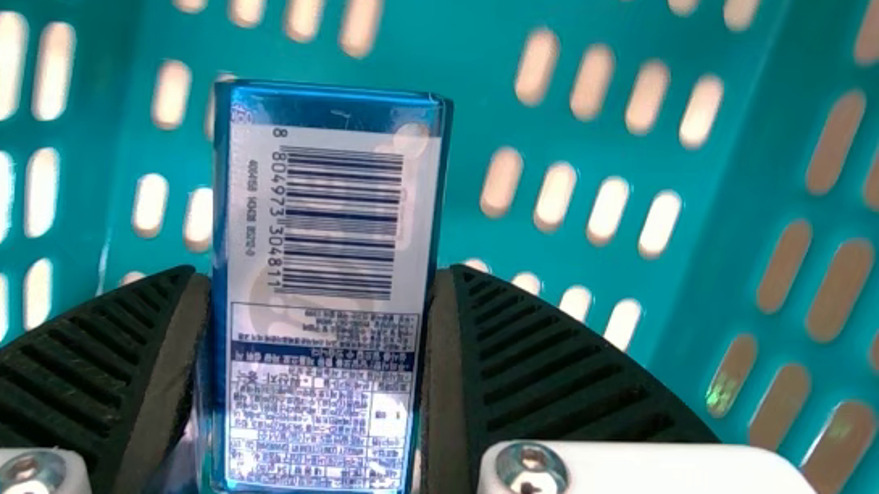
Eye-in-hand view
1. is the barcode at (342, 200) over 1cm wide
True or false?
True
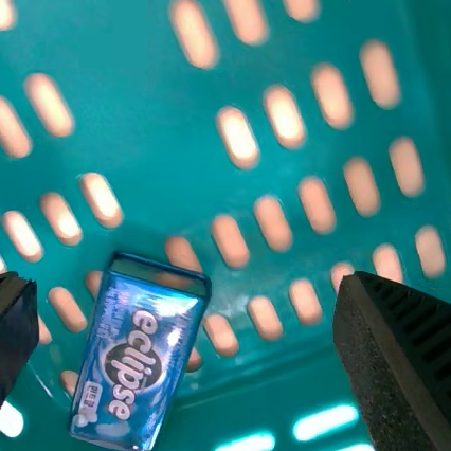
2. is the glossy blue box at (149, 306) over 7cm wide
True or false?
False
